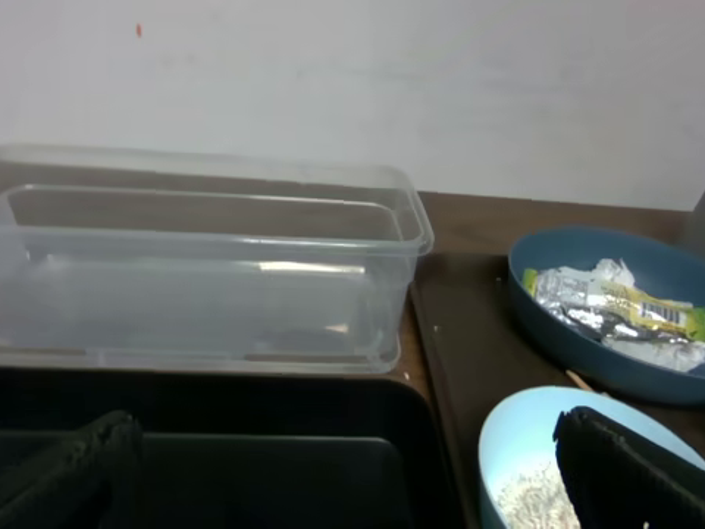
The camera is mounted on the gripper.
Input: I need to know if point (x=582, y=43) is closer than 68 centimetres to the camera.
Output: Yes
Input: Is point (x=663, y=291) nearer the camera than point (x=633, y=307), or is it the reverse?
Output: Point (x=633, y=307)
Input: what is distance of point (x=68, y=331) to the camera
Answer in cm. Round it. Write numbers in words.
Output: Thirty-two centimetres
